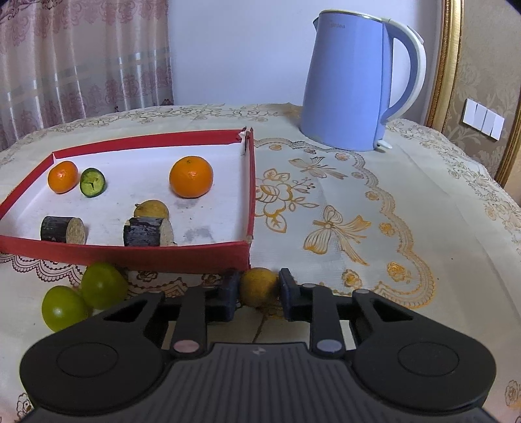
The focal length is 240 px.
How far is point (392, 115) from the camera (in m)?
0.315
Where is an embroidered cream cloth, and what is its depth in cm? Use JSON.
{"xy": [374, 201], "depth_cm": 25.4}
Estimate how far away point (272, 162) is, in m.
0.310
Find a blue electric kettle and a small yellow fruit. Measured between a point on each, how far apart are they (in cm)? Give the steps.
Blue electric kettle: at (355, 81), depth ~ 30.3 cm
Small yellow fruit: at (259, 286), depth ~ 12.8 cm
Difference across the image ~ 27.9 cm
Depth difference = 30.3 - 12.8 = 17.5 cm
Straight-line distance = sqrt(difference across the image**2 + depth difference**2) = sqrt(27.9**2 + 17.5**2) = 32.9 cm
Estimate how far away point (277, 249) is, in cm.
19.7
